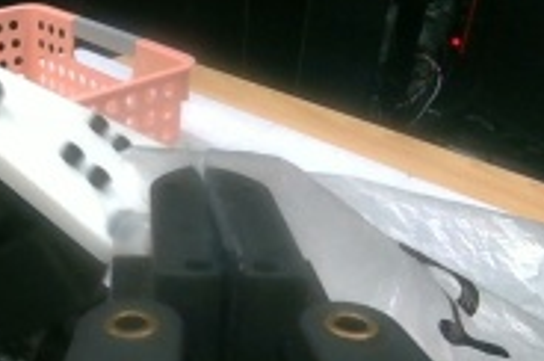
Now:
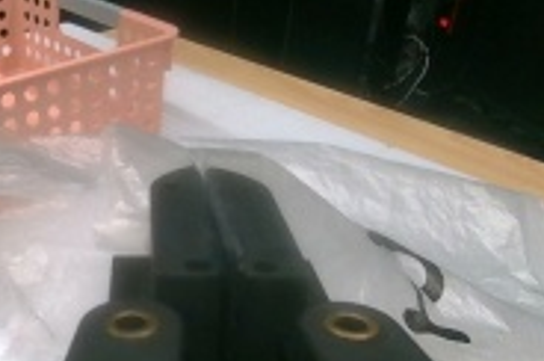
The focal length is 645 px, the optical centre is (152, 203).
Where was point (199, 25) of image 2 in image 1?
[210, 48]
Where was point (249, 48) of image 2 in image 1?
[261, 70]
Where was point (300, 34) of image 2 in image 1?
[311, 55]
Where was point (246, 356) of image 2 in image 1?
on the gripper
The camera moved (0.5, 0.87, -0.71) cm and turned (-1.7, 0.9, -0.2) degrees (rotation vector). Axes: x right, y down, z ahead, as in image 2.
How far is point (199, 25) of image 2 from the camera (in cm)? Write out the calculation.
Match in image 1: (210, 48)
Lens distortion: small
Without the rotation = (210, 48) rotated by (1.7, -0.9, 0.2) degrees = (201, 28)
Shift in y = 28 - 25 = 3 px, too small to triangulate
Depth by eye: about 155.1 cm
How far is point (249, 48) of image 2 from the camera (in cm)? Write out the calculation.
Match in image 1: (261, 70)
Lens distortion: small
Without the rotation = (261, 70) rotated by (1.7, -0.9, 0.2) degrees = (252, 51)
Shift in x = 252 - 249 = 3 px, too small to triangulate
Depth by eye: about 158.8 cm
